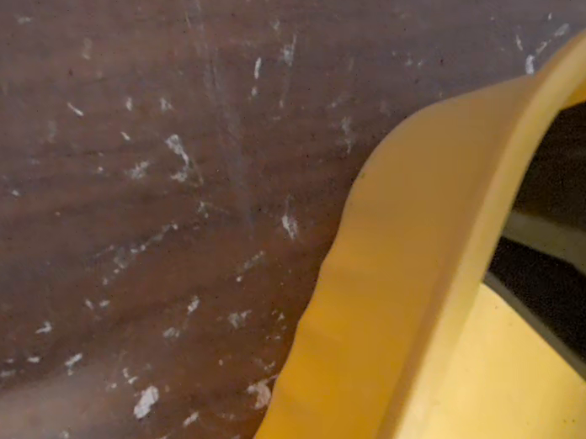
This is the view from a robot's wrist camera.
Depth reading at the point at (x=193, y=143), in inches? No need to be exact.
5 inches, roughly.
Depth reading at the point at (x=319, y=317), in inches? No need to be exact.
5 inches or so.
Can you tell how far the point at (x=98, y=243) is from the camera, in inches? No need to be exact.
Depth: 5 inches.
From the camera's point of view, is the point at (x=456, y=420) or the point at (x=177, y=314) farther away?
I think the point at (x=456, y=420).
